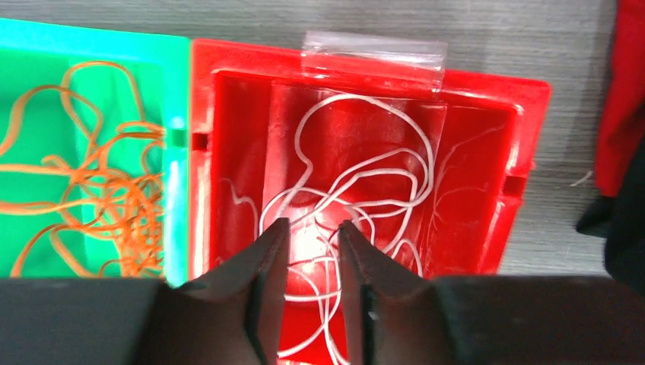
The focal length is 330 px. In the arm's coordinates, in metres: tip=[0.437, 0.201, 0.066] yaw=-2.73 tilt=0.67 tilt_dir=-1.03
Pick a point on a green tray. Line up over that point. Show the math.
Green tray: pixel (43, 49)
Where the gripper would land: (321, 199)
Gap right in the image ≈ -0.092 m
Gap up in the image ≈ 0.073 m
Image right, in the arm's axes = (cos(yaw), sin(yaw)) = (cos(-2.73), sin(-2.73)) = (-0.916, -0.400)
Image up, in the arm's axes = (-sin(yaw), cos(yaw)) = (0.400, -0.916)
Move = gap right × image right + gap up × image up = -0.092 × (-0.916, -0.400) + 0.073 × (0.400, -0.916) = (0.113, -0.030) m
Goal = tip + move = (0.437, 0.201) + (0.113, -0.030) = (0.550, 0.171) m
Distance to move = √(0.113² + (-0.030)²) = 0.117 m
Already lined up (within 0.02 m)? 0.117 ≥ 0.02, so no
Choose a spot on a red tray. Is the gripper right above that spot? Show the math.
Red tray: pixel (243, 72)
Where the gripper would land: (321, 199)
Gap right in the image ≈ -0.019 m
Gap up in the image ≈ 0.064 m
Image right, in the arm's axes = (cos(yaw), sin(yaw)) = (cos(-2.73), sin(-2.73)) = (-0.916, -0.400)
Image up, in the arm's axes = (-sin(yaw), cos(yaw)) = (0.400, -0.916)
Move = gap right × image right + gap up × image up = -0.019 × (-0.916, -0.400) + 0.064 × (0.400, -0.916) = (0.043, -0.051) m
Goal = tip + move = (0.437, 0.201) + (0.043, -0.051) = (0.480, 0.150) m
Distance to move = √(0.043² + (-0.051)²) = 0.067 m
Lined up (within 0.02 m)? 0.067 ≥ 0.02, so no
